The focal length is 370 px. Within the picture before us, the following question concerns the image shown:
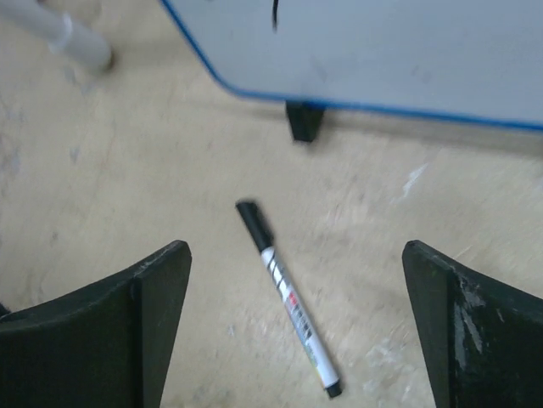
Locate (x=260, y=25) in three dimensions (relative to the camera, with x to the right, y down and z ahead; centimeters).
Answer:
(-0.5, -9.4, 19.5)

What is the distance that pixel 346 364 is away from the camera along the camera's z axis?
22.0 centimetres

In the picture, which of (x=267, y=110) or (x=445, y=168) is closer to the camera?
(x=445, y=168)

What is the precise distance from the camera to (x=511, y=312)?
2.66 inches

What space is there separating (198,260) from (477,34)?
0.232 meters

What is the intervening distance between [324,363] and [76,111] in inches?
13.82

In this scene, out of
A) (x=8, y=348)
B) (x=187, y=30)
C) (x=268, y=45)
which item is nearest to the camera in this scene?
(x=8, y=348)

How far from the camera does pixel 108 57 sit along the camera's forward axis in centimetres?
37.1

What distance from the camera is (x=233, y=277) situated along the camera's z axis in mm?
271

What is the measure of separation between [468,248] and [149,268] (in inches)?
6.52

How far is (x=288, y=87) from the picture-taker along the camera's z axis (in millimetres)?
231

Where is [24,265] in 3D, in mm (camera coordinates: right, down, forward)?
(-262, 66, 409)

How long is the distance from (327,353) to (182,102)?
23.1cm

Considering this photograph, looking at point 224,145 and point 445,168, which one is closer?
point 445,168

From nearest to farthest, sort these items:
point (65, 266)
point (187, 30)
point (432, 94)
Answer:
point (432, 94) → point (187, 30) → point (65, 266)

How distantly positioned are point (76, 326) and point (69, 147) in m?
0.367

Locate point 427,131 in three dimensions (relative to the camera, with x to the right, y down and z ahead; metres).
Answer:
(0.094, -0.044, 0.215)

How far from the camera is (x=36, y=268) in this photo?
1.303ft

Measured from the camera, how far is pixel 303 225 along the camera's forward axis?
9.77 inches

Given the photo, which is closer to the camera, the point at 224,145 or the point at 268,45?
the point at 268,45

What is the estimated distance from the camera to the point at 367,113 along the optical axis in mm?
236

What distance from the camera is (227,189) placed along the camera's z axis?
285 mm
